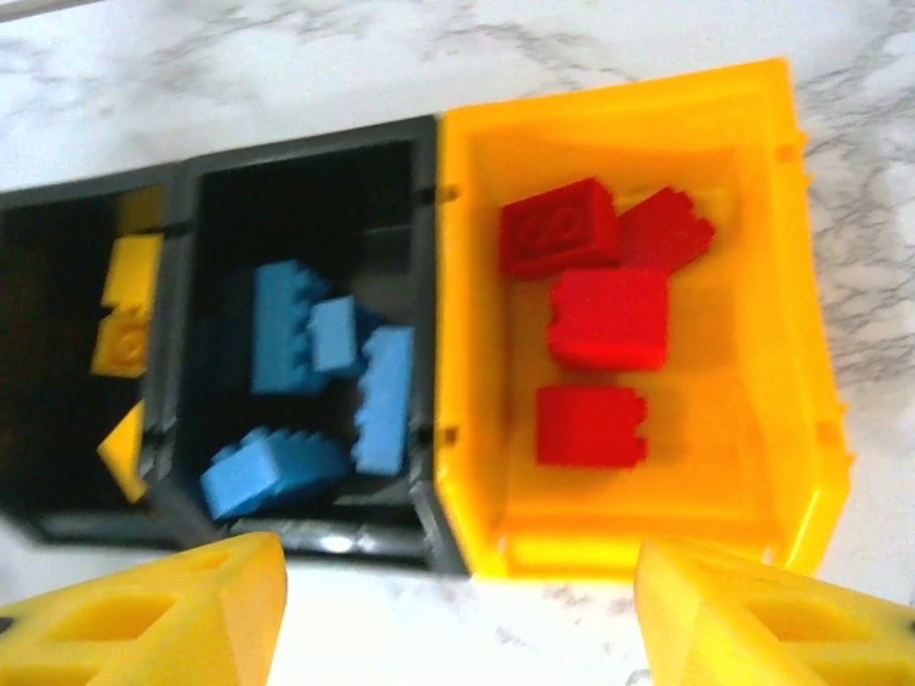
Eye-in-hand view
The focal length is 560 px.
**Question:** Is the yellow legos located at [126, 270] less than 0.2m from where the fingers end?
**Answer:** No.

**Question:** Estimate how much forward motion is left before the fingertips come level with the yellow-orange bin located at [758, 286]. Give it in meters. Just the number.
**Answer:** 0.124

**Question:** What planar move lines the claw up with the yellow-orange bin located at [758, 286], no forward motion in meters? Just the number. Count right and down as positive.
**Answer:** (0.106, -0.008)

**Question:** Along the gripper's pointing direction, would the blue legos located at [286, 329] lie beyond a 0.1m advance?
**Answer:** Yes.

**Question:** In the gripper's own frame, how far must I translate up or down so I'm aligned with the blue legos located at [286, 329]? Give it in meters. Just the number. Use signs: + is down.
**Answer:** 0.033

